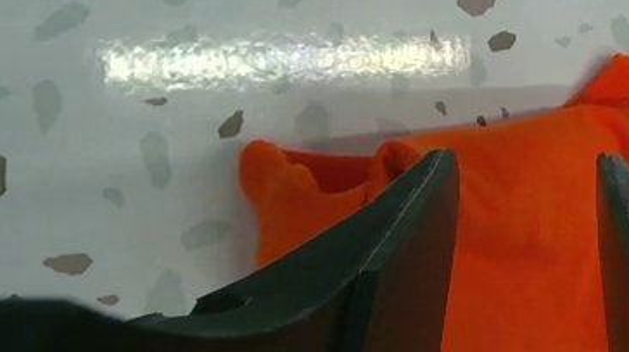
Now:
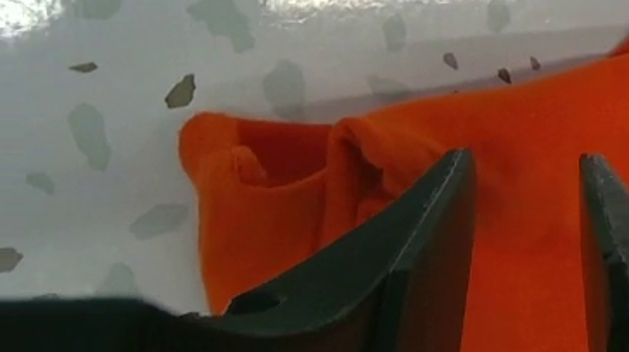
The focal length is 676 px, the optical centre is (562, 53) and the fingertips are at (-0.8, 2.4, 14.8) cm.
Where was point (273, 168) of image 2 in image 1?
[321, 184]
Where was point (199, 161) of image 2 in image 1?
[261, 177]
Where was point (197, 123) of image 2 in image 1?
[255, 148]
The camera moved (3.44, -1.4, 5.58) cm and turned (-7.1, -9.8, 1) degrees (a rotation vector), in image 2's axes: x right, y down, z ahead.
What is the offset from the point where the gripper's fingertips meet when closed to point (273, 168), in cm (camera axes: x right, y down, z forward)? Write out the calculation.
In image 1: (321, 184)
Lens distortion: small
With the camera's turn undone = (321, 184) rotated by (7.1, 9.8, -1) degrees = (449, 98)
Shift in x = 449 - 273 = 176 px
Pixels from centre = 449 - 562 = -113 px
Depth = (focal length * move right - pixels from centre * move ahead) / shift = (676 * 3.44 - (-113) * 5.58) / 176 = (2325.44 - (-630.54)) / 176 = 2955.98 / 176 = 16.8 cm
Right of the camera = (x - centre x) * depth / focal length = (273 - 562) * 16.8 / 676 = -7.2 cm
Down from the camera = (y - centre y) * depth / focal length = (168 - 53) * 16.8 / 676 = 2.9 cm
From the fingertips = (right, down, depth) - fingertips = (-7.2, 2.9, 16.8) - (-0.8, 2.4, 14.8) = (-6.4, 0.5, 2.0) cm
Would closing now pinch that exact spot? no
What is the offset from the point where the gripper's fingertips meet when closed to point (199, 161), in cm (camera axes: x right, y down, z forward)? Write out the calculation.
In image 1: (261, 177)
Lens distortion: small
With the camera's turn undone = (261, 177) rotated by (7.1, 9.8, -1) degrees = (396, 91)
Shift in x = 396 - 199 = 197 px
Pixels from centre = 396 - 562 = -166 px
Depth = (focal length * move right - pixels from centre * move ahead) / shift = (676 * 3.44 - (-166) * 5.58) / 197 = (2325.44 - (-926.28)) / 197 = 3251.72 / 197 = 16.5 cm
Right of the camera: about -9.0 cm
Down from the camera: about 2.7 cm
From the fingertips = (right, down, depth) - fingertips = (-9.0, 2.7, 16.5) - (-0.8, 2.4, 14.8) = (-8.2, 0.3, 1.7) cm
Would closing now pinch that exact spot? no
